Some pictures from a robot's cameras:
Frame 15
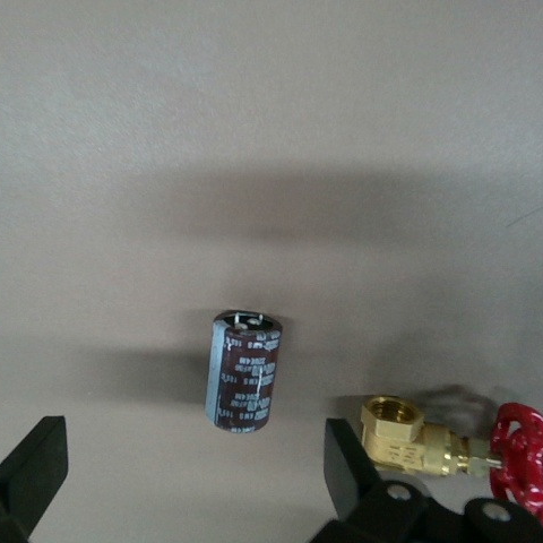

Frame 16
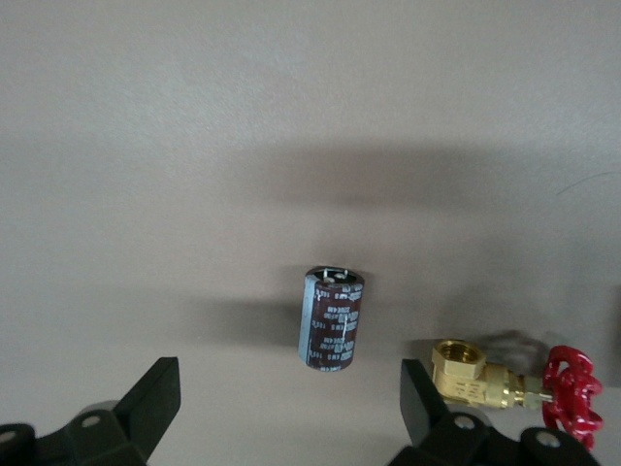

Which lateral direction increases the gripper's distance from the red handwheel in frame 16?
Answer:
left
